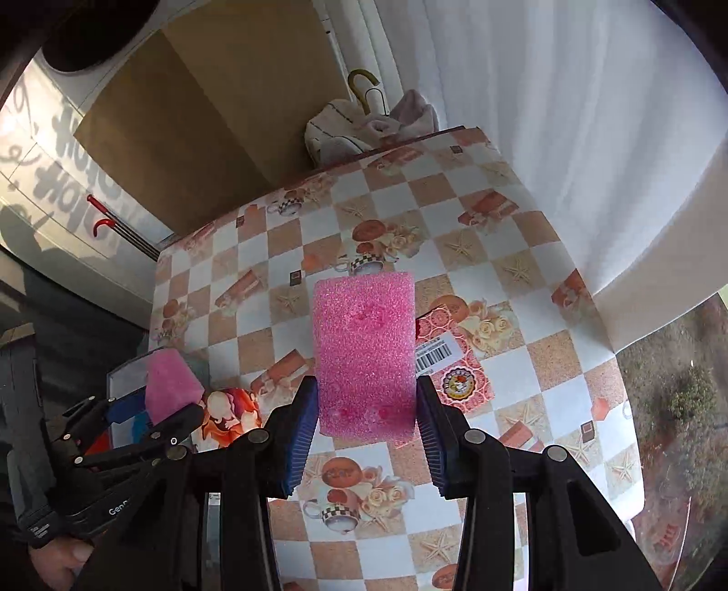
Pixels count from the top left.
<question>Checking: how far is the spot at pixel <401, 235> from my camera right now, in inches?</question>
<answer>About 16 inches from the camera.</answer>
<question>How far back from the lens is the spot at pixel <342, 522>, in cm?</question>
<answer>About 28 centimeters.</answer>
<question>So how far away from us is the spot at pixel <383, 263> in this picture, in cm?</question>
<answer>That's 40 centimeters.</answer>
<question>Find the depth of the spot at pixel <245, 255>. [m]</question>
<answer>Maybe 0.47 meters.</answer>
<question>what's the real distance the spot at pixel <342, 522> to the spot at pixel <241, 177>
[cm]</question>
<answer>About 75 centimeters.</answer>
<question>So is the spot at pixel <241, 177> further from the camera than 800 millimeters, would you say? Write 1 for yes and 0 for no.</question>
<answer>0</answer>
